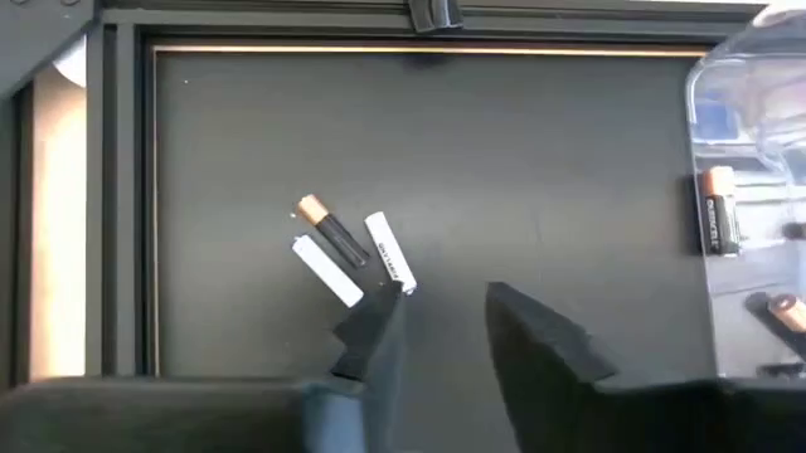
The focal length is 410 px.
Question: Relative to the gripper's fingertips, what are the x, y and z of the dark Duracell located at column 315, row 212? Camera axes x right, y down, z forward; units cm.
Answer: (-5.8, -2.9, 10.3)

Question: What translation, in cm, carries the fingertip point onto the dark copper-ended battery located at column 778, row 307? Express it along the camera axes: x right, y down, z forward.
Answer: (20.7, 2.6, 12.6)

